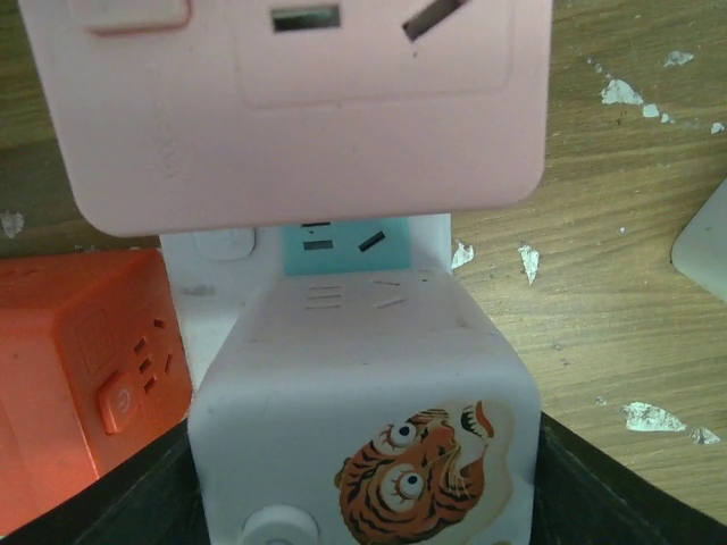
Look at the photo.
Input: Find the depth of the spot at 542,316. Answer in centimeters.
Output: 16.0
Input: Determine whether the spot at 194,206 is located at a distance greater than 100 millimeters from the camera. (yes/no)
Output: no
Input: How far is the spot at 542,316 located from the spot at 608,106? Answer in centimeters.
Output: 7.2
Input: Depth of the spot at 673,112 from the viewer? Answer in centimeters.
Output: 14.0
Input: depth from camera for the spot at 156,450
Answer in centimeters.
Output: 7.3
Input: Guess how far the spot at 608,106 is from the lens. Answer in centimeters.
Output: 13.9
